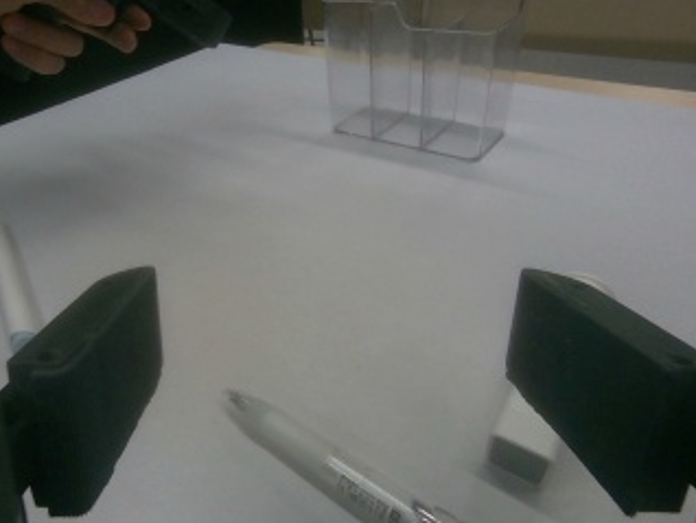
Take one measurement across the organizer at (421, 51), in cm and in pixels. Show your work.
Actual size ≈ 13.2 cm
Edge pixels: (329, 78), (513, 78)
Apparent size = 513 - 329 = 184 px
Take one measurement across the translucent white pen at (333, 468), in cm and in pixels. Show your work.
Actual size ≈ 1.5 cm
Edge pixels: (322, 489), (343, 453)
Apparent size = √((343 - 322)² + (489 - 453)²) = 42 px
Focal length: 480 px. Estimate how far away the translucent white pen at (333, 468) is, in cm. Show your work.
Distance = focal length · actual size / apparent size = 480 · 1.5 / 42 = 17.1 cm
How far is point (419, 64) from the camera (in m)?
0.32
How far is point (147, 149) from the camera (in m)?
0.41
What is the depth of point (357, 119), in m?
0.38
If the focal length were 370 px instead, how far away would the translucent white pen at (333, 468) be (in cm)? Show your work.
Distance = focal length · actual size / apparent size = 370 · 1.5 / 42 = 13.2 cm
